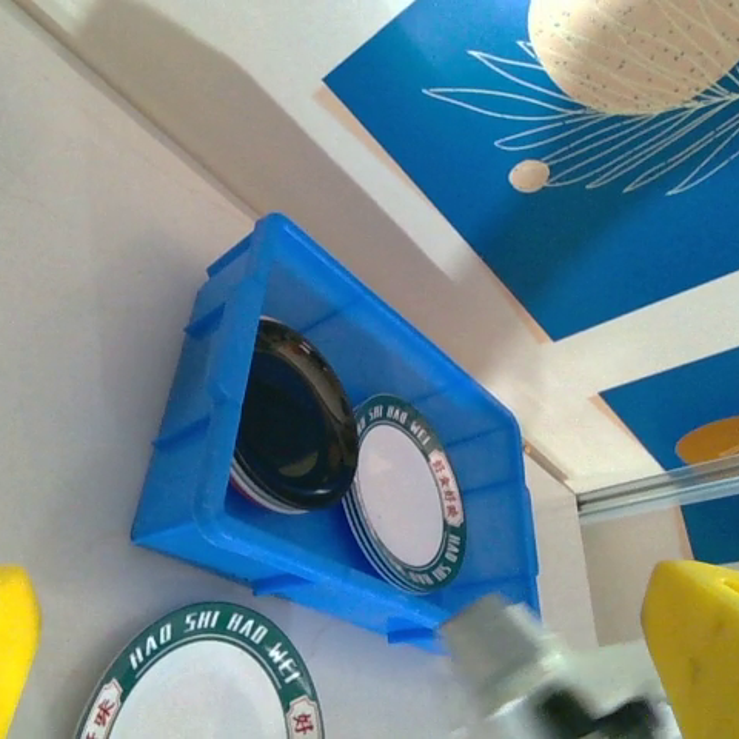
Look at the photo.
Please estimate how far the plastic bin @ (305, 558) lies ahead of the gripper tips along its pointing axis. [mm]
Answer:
About 188 millimeters.
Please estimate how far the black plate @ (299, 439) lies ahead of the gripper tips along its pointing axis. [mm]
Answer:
About 322 millimeters.
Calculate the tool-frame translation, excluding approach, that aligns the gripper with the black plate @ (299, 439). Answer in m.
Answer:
0.026 meters to the left / 0.176 meters down.
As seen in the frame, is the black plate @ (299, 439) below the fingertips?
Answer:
No.
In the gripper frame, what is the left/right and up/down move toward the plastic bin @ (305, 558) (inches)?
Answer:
0.6 inches to the left / 6.6 inches down.
